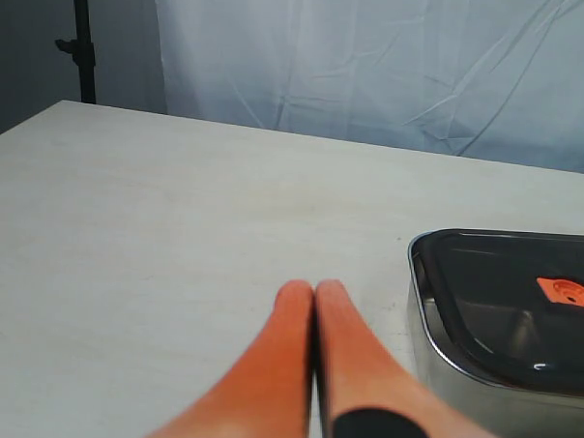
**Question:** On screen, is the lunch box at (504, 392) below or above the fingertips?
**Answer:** below

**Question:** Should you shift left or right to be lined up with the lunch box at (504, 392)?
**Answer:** right

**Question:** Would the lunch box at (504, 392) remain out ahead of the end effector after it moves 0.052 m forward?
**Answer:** yes

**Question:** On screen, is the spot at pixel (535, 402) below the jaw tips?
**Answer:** yes

